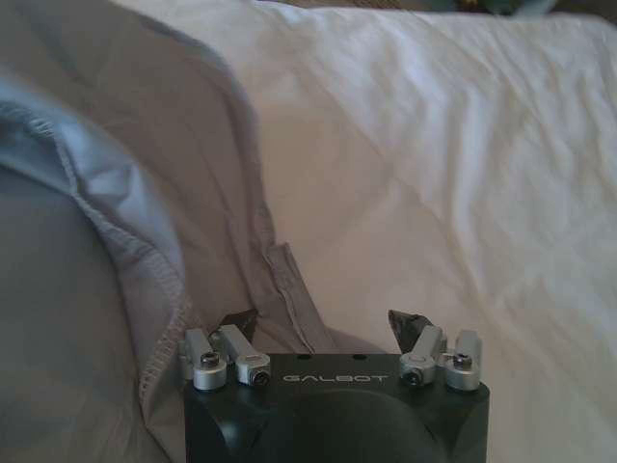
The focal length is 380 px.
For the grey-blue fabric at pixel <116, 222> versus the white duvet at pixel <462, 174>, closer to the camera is the grey-blue fabric.
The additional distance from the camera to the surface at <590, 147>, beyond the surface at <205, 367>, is 40.1 centimetres.
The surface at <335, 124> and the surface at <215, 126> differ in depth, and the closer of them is the surface at <215, 126>.
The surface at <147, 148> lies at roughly 20.0 centimetres from the camera.
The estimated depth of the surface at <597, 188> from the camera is 44.4 centimetres.
